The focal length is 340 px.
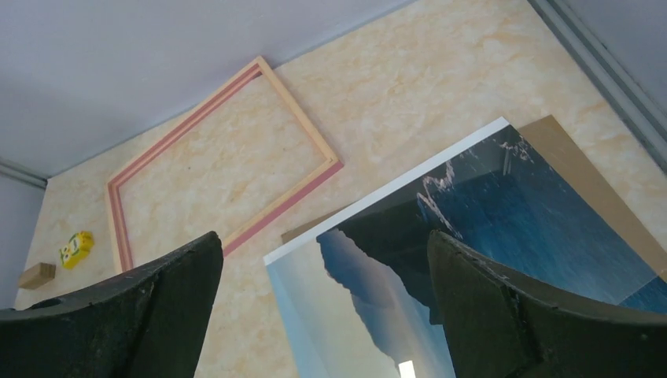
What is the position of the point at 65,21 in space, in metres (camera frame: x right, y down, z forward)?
(-0.453, -0.286, 0.567)

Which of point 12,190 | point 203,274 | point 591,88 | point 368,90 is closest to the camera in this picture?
point 203,274

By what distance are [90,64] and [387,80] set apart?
0.561 metres

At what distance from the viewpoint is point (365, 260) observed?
45.1 cm

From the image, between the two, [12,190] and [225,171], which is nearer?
[225,171]

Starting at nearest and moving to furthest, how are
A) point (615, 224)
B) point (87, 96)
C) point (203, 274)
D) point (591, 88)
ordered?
1. point (203, 274)
2. point (615, 224)
3. point (591, 88)
4. point (87, 96)

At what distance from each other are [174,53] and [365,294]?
0.574 m

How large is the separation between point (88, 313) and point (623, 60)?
0.591 meters

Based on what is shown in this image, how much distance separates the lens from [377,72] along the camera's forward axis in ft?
1.908

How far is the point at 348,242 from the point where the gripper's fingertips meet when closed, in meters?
0.326

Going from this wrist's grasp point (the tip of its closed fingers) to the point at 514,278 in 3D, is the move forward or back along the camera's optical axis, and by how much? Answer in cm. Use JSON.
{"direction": "back", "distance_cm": 5.6}

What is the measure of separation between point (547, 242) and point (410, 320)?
0.587 ft

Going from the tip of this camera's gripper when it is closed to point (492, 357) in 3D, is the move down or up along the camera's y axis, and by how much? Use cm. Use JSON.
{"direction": "down", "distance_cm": 2.4}

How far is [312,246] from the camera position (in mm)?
489

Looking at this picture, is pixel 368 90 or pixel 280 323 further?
pixel 368 90

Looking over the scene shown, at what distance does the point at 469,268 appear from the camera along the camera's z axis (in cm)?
10.5

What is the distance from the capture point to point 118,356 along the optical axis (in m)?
0.075

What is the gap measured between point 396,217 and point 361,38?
1.190ft

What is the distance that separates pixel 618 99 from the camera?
0.416 meters

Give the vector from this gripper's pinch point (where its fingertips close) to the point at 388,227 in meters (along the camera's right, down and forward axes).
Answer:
(0.077, 0.029, 0.308)

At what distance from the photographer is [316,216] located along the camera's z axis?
0.512m

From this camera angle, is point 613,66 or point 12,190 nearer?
point 613,66

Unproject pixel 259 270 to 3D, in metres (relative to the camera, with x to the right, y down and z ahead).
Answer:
(-0.111, 0.119, 0.511)

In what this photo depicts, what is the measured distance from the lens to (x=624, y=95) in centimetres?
41.6

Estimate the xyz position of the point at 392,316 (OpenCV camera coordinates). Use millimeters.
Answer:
(70, 152, 410)

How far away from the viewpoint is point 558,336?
0.211 ft

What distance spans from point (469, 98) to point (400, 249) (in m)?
0.244
